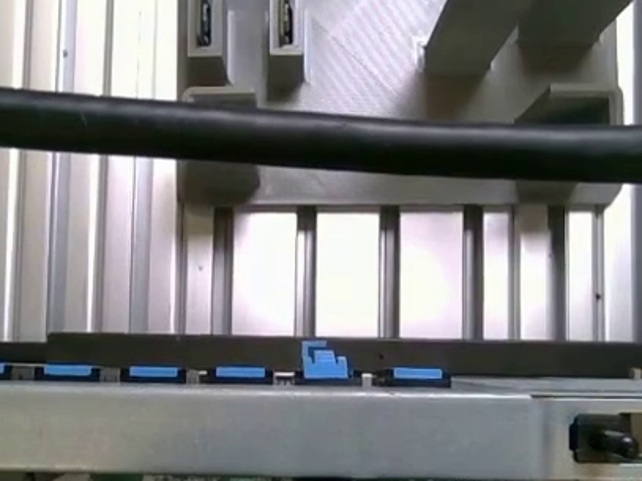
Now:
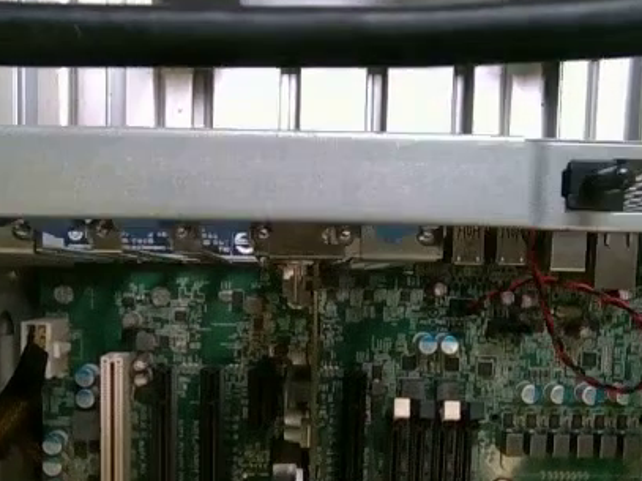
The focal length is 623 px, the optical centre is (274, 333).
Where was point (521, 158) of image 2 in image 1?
[528, 415]
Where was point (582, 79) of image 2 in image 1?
[587, 234]
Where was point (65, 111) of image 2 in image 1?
[92, 270]
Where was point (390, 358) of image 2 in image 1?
out of view
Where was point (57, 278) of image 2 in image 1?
hidden
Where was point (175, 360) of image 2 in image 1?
out of view
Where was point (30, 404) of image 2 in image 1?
out of view
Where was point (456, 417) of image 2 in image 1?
out of view
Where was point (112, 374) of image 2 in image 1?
out of view
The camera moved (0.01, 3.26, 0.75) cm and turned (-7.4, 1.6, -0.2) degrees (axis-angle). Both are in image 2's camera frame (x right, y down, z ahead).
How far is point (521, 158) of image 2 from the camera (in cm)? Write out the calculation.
Match in image 1: (528, 415)
Lens distortion: small
Without the rotation = (528, 415) rotated by (7.4, -1.6, 0.2) degrees = (506, 334)
Parallax in y = 334 - 158 = 176 px
Pixels from centre = 334 - 333 = 1 px
Depth = (focal length × move down - pixels from centre × move ahead) / parallax = (623 × 3.26 - 1 × 0.75) / 176 = (2030.98 - 0.75) / 176 = 2030.23 / 176 = 11.5 cm
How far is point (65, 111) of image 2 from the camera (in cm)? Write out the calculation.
Match in image 1: (92, 270)
Lens distortion: small
Without the rotation = (92, 270) rotated by (7.4, -1.6, 0.2) degrees = (69, 186)
Parallax in y = 186 - 111 = 75 px
Pixels from centre = 186 - 333 = -147 px
Depth = (focal length × move down - pixels from centre × move ahead) / parallax = (623 × 3.26 - (-147) × 0.75) / 75 = (2030.98 - (-110.25)) / 75 = 2141.23 / 75 = 28.5 cm
